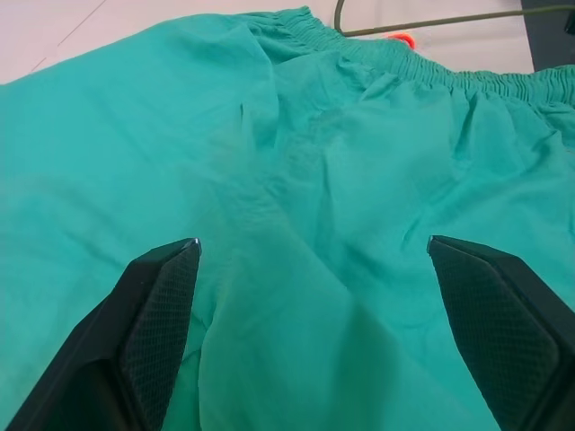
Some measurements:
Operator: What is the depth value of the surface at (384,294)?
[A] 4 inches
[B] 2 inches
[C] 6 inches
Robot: [C]
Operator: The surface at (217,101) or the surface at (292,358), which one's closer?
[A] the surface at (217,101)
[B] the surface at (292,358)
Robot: [B]
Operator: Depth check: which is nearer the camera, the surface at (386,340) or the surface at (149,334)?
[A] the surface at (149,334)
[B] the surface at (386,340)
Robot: [A]
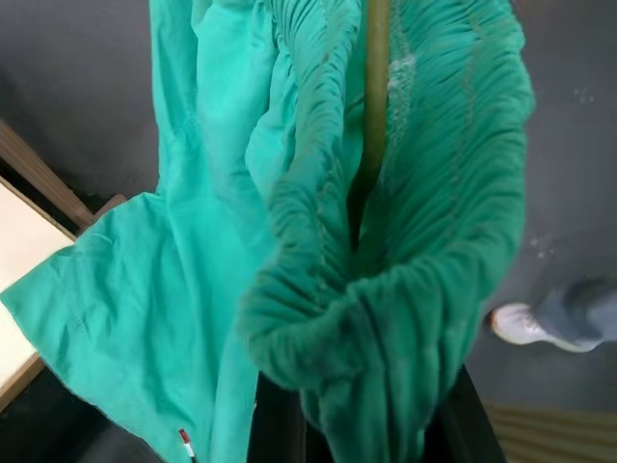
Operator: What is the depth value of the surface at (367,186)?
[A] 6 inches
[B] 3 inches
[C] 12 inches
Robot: [B]
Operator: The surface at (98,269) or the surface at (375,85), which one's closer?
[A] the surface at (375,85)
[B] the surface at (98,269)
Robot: [A]
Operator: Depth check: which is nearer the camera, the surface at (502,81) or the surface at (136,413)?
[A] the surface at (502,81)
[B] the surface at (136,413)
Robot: [A]
